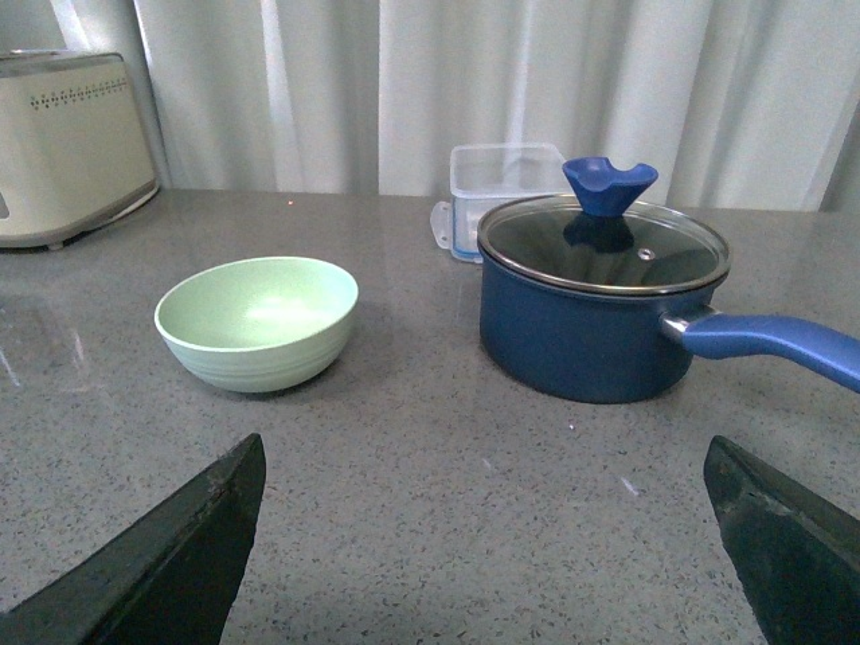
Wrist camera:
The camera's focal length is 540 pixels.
in the image, relative to the dark navy pot at pixel (601, 312), is the green bowl at pixel (257, 323) left or right?
[A] right [B] left
[B] left

In a straight line, is the long blue handle more than 0.11 m from where the gripper's fingertips are?
[A] No [B] Yes
[B] Yes

hey, quick one: if someone slid the long blue handle over to the green bowl at pixel (257, 323), would it be getting closer to the camera or farther from it?
[A] farther [B] closer
[A] farther

